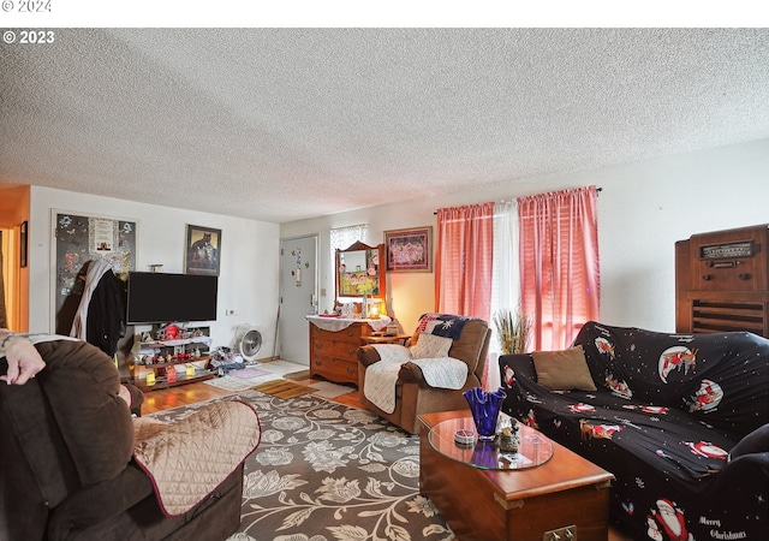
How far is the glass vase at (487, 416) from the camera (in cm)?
188.1
